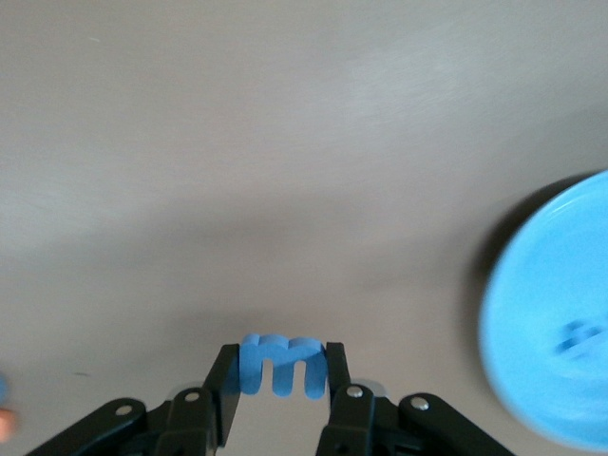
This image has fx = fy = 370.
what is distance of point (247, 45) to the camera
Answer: 228 mm.
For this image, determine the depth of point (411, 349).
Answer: 266 mm.
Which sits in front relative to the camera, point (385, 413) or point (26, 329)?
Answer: Point (385, 413).
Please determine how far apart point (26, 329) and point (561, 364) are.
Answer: 385 mm.
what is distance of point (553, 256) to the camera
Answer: 249 mm.
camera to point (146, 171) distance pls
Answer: 241 mm.
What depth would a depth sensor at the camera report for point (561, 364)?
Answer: 262 mm.
